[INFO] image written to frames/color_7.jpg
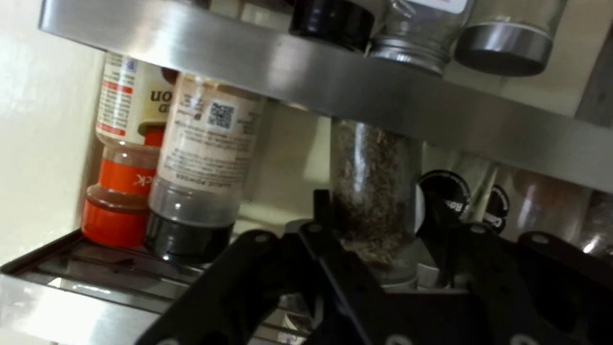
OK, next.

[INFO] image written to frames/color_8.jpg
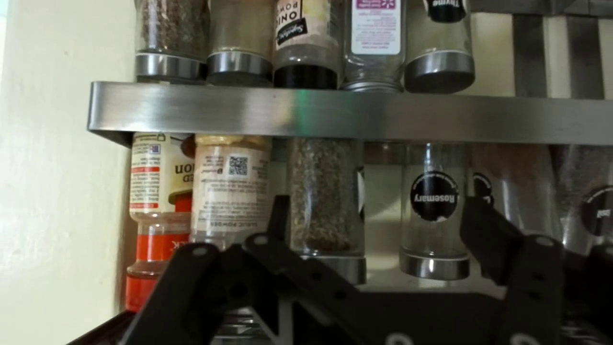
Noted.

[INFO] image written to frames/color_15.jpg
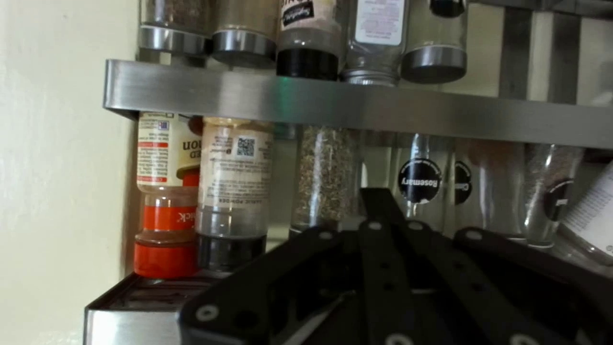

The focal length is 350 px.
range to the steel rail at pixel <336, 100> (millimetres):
192
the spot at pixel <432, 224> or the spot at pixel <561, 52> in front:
spot at pixel <432, 224>
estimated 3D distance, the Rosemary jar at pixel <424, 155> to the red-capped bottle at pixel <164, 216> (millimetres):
175
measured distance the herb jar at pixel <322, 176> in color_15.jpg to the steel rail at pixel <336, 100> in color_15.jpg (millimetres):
44
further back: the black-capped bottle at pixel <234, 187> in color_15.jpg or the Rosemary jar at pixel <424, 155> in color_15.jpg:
Rosemary jar
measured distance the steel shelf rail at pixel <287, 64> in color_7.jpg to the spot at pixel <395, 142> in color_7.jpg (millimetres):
55
